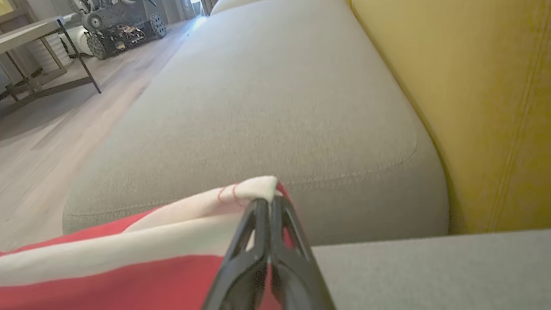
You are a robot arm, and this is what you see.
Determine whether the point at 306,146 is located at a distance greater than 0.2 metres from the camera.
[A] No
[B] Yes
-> B
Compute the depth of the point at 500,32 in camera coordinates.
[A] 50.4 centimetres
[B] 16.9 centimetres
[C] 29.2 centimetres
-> C
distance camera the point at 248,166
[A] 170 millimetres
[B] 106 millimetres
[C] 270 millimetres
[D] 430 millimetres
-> D
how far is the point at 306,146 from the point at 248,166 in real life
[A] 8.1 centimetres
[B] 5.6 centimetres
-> A
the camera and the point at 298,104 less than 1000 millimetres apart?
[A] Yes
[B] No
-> A
